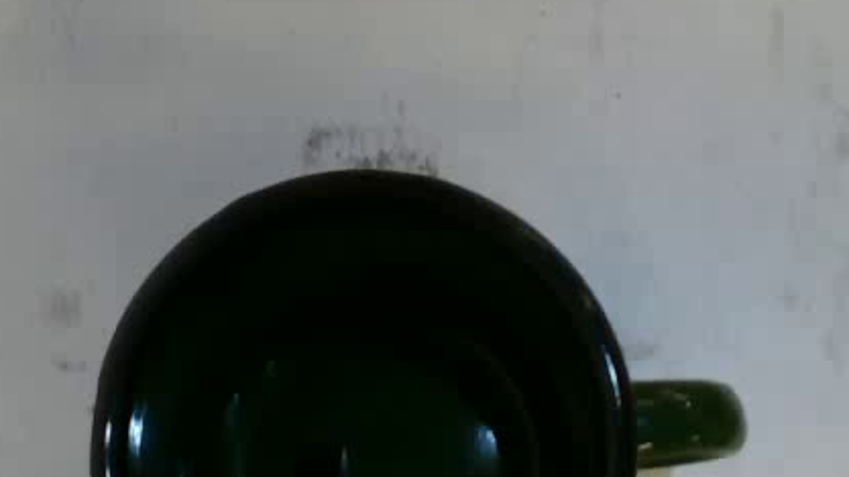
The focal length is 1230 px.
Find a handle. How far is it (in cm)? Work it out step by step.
Pixel: (687, 420)
Opposite edges: (688, 380), (693, 464)
Size in pixels = √((693 − 688)² + (464 − 380)²) = 84 px
Real size ≈ 1.6 cm
Distance from the camera = focal length × real size ÷ size in pixels = 1230 × 1.6 ÷ 84 = 23.4 cm
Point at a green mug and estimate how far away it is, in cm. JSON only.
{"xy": [363, 408], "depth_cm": 24.0}
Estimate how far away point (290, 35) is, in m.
0.298
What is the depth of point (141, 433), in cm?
21.2
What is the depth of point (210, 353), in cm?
22.6
